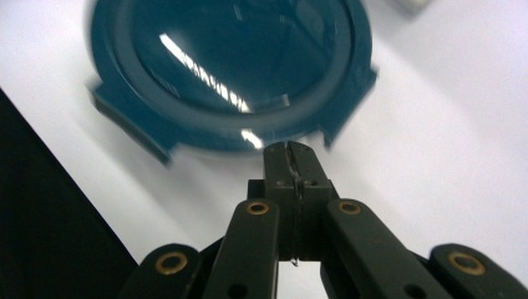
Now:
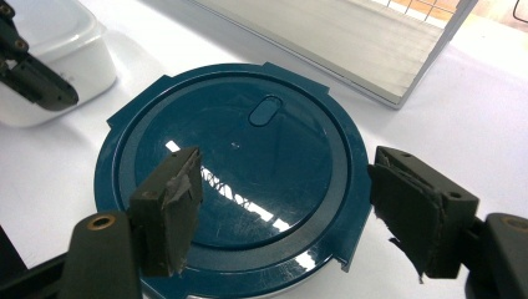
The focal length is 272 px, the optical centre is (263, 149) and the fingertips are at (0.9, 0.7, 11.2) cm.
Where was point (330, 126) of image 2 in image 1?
[344, 25]
